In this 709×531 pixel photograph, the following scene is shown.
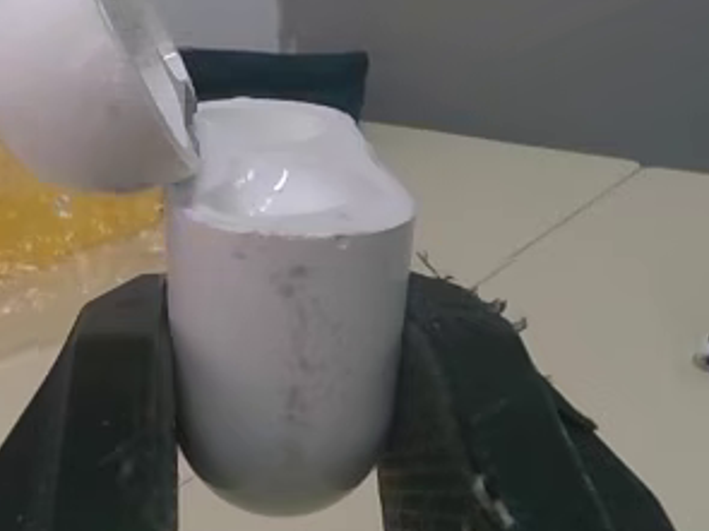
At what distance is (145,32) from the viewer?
77 mm

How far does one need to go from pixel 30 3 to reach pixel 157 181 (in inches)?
0.68

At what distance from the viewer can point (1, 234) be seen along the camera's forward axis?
0.47 metres

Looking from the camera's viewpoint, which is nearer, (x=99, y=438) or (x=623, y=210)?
(x=99, y=438)

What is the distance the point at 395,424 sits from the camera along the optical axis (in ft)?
0.27

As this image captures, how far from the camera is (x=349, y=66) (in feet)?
2.56

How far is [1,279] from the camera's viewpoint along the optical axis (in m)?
0.46

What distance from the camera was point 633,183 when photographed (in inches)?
27.58

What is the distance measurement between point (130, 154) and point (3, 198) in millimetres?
455

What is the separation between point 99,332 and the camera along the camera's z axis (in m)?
0.08

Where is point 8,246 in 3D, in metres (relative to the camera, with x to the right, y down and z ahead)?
(-0.181, -0.009, 0.474)

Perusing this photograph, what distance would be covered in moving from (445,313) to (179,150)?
0.03 metres

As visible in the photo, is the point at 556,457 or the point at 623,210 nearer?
the point at 556,457

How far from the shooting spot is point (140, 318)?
0.08 metres

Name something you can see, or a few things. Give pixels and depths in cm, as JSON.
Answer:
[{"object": "earbud case", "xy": [287, 327], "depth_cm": 7.4}, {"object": "lid", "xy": [73, 94], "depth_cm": 6.8}]

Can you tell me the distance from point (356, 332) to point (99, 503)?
2.5 centimetres

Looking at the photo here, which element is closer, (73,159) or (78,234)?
(73,159)

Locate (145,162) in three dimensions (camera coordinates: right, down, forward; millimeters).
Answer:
(-17, -8, 73)
